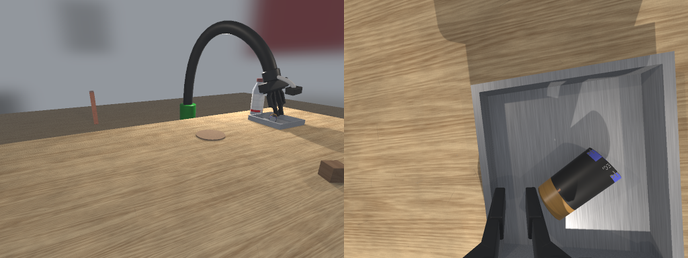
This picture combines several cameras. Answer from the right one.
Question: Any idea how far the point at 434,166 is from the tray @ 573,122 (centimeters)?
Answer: 14.0 centimetres

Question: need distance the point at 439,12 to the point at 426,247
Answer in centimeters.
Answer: 24.1 centimetres

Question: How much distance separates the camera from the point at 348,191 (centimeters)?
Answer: 15.6 centimetres

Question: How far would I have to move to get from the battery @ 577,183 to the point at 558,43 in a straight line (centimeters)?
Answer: 10.8 centimetres

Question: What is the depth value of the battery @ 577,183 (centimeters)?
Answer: 8.3 centimetres

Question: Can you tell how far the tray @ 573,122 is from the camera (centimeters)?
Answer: 10.5 centimetres

